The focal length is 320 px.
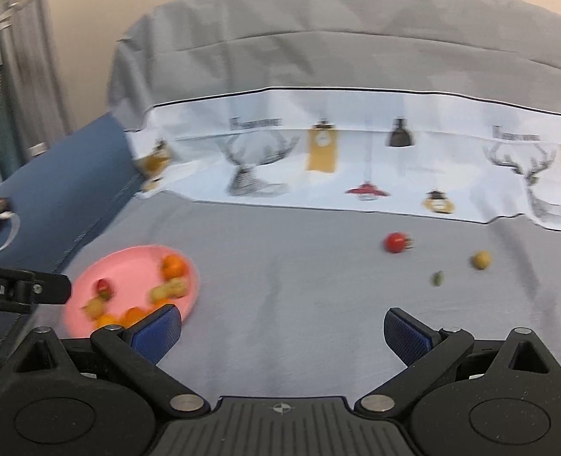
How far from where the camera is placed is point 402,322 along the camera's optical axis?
0.370ft

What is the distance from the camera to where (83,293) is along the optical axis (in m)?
0.408

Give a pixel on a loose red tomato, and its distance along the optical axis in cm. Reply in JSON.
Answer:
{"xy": [394, 242], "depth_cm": 45.9}

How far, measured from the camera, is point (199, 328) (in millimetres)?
381

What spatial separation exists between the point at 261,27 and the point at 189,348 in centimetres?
63.2

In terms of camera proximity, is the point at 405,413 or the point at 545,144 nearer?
the point at 405,413

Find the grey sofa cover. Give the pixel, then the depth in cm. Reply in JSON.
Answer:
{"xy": [308, 289], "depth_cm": 42.4}

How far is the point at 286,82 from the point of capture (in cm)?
64.5

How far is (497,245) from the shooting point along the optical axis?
444 millimetres

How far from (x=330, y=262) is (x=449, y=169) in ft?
1.196

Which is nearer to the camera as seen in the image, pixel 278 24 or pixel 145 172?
pixel 278 24

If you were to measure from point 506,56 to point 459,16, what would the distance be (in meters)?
0.143

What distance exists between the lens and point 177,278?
431mm

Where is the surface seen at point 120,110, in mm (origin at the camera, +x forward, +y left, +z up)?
(693, 395, 290)

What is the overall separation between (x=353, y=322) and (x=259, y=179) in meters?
0.384

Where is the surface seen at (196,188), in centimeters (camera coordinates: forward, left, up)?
(66.0, 17.6, 8.3)

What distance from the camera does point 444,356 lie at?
7.2 centimetres

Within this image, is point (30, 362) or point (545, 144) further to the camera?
point (545, 144)

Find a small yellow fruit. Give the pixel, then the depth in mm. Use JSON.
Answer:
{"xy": [481, 259], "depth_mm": 413}

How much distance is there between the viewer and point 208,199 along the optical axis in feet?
2.056
